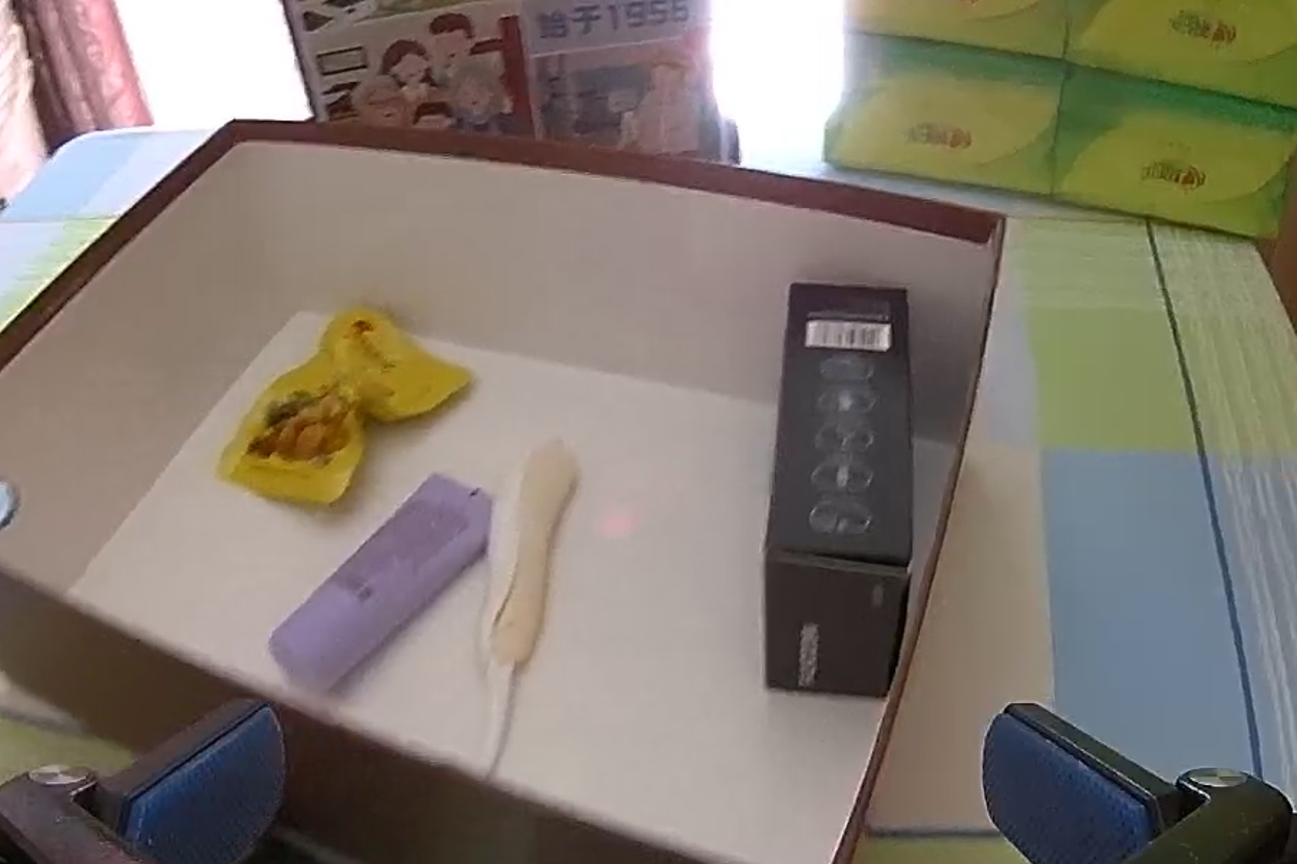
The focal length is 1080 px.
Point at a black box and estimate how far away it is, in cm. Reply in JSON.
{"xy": [840, 527], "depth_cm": 31.1}
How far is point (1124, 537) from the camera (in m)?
0.393
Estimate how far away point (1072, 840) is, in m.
0.104
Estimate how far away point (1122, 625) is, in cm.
36.6
